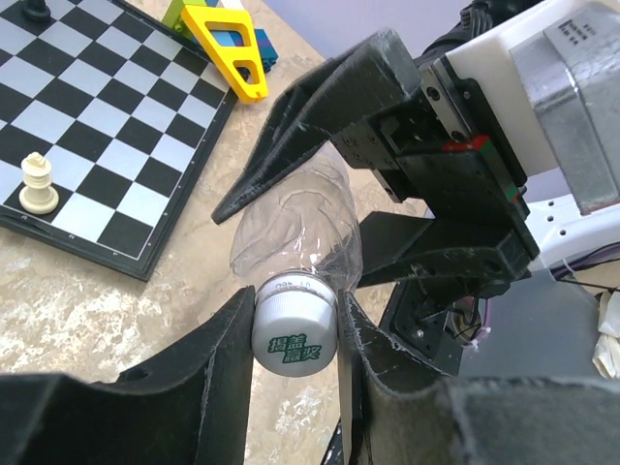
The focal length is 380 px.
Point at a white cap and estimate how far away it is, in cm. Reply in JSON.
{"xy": [295, 329], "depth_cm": 12.3}
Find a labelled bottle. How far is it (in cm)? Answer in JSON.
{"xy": [295, 251], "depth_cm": 15.1}
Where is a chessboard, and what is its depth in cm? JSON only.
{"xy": [108, 94], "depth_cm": 38.1}
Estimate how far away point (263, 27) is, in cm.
60.7
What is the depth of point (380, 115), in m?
0.173
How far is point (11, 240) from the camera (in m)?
0.301
